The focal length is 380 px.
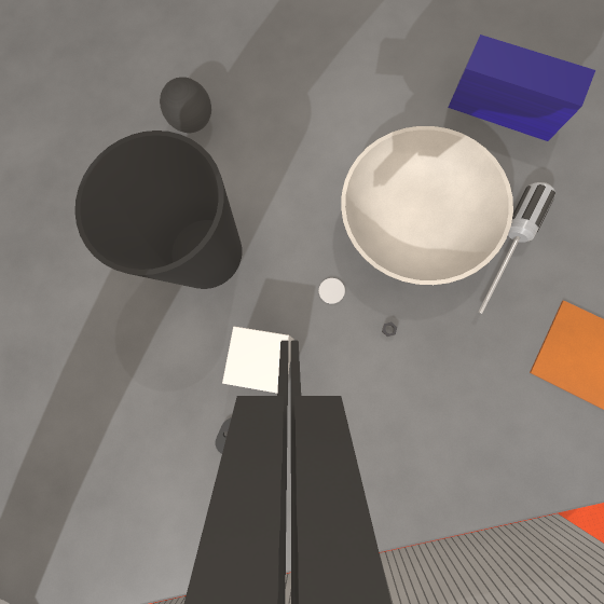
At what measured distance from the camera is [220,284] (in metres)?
0.29

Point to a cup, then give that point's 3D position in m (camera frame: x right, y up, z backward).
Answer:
[159,211], at (-0.103, 0.065, -0.273)

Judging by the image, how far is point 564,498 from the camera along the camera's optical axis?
0.844 ft

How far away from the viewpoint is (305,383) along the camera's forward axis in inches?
11.10

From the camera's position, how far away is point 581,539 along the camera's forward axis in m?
0.71

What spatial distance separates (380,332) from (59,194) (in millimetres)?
290

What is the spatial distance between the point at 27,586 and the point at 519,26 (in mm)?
578

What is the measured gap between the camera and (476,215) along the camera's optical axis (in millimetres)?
283

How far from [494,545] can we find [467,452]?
2.209 feet

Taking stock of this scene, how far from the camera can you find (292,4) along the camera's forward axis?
0.34 meters

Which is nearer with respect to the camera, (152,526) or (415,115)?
(152,526)

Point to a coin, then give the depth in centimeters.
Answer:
[331,290], 29.0 centimeters

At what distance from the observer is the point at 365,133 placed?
1.024ft

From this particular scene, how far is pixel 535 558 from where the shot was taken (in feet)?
2.25

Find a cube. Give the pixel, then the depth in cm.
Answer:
(255, 359), 24.9 cm

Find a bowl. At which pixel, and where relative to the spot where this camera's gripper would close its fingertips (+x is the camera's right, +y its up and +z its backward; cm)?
(427,205), offset (10.2, 9.6, -13.3)

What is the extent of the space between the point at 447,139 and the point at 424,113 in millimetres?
49

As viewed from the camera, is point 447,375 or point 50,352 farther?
point 50,352

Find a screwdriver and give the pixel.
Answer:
(525,222)

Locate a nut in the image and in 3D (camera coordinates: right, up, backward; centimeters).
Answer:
(394, 328), at (6.8, -1.9, -27.9)

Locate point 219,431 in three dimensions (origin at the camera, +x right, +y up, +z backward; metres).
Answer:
(-0.060, -0.095, -0.277)

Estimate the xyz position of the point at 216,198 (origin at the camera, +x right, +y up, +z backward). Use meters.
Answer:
(-0.059, 0.071, -0.261)
